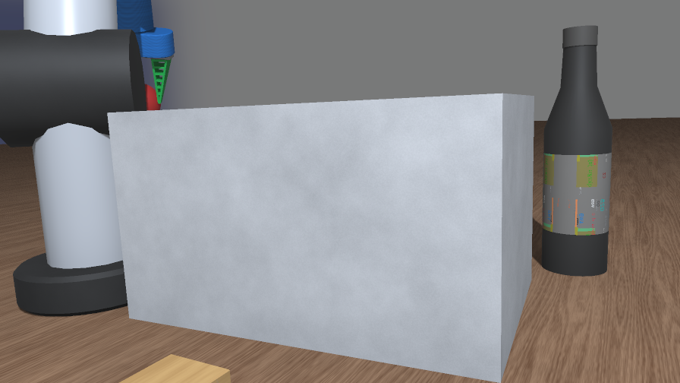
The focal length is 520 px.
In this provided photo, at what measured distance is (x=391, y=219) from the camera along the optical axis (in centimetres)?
32.6

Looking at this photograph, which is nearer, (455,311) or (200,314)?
(455,311)

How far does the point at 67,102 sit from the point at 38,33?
0.071 m

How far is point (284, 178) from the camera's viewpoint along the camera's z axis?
1.162ft

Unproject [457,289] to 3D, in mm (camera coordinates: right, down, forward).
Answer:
(71, 59, 316)

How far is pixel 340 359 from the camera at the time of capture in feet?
1.150

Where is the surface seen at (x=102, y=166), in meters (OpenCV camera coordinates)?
(-0.212, -0.023, 0.467)

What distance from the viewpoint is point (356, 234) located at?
33.8 centimetres

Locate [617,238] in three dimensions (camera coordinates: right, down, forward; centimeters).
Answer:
(33.0, 5.6, 62.4)

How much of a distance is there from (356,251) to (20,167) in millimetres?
2052

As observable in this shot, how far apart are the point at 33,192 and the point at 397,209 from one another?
47.58 inches

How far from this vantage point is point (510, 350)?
35.3 cm

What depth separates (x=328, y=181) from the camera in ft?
1.117

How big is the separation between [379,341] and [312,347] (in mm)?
52

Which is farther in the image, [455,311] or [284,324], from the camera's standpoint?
[284,324]

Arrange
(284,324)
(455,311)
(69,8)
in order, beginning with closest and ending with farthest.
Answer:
1. (455,311)
2. (284,324)
3. (69,8)

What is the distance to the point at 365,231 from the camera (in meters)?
0.335

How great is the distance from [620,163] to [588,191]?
1011 mm

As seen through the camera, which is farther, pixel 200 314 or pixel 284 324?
pixel 200 314

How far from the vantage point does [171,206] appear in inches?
15.75

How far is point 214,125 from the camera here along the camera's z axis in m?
0.372

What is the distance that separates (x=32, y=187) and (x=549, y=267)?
4.312ft

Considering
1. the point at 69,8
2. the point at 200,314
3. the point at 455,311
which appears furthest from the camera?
the point at 69,8
